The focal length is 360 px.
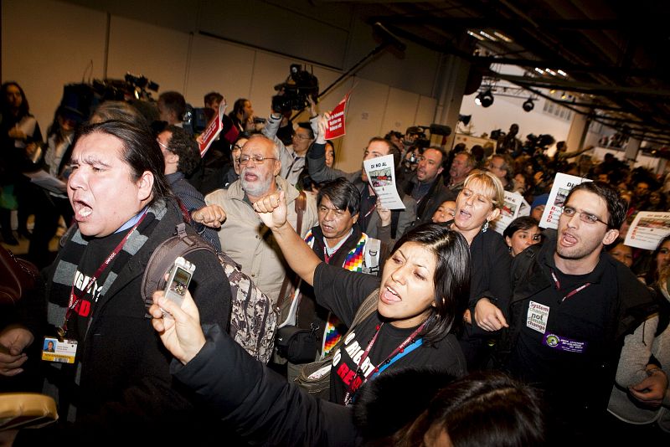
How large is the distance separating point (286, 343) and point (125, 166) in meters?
1.50

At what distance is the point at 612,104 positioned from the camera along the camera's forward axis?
1800 centimetres

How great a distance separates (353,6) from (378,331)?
9.52m

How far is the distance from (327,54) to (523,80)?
6.57m

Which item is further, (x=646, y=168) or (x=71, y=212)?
(x=646, y=168)

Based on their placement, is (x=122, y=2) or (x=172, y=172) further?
(x=122, y=2)

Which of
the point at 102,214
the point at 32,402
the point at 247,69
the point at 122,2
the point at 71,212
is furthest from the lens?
the point at 247,69

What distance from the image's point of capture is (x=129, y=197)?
1.40m

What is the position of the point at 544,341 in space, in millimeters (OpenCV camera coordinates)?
(1332, 753, 2258)

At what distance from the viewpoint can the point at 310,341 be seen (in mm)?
2463

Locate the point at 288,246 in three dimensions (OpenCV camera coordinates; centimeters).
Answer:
(-25, 13, 193)

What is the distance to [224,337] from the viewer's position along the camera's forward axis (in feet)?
3.01

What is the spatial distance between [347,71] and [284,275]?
7783mm

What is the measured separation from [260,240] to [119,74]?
193 inches

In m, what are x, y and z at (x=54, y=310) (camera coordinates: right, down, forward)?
(-1.19, 0.37, 1.50)

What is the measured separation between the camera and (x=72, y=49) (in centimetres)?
520

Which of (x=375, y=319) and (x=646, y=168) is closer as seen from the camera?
(x=375, y=319)

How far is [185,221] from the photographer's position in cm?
171

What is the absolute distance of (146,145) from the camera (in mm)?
1479

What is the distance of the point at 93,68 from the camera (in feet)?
17.8

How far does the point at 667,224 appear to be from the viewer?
2.94 m

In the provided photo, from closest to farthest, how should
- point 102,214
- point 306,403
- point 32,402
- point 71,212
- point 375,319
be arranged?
point 32,402 → point 306,403 → point 102,214 → point 375,319 → point 71,212

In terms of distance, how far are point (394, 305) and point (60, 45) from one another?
6217 millimetres
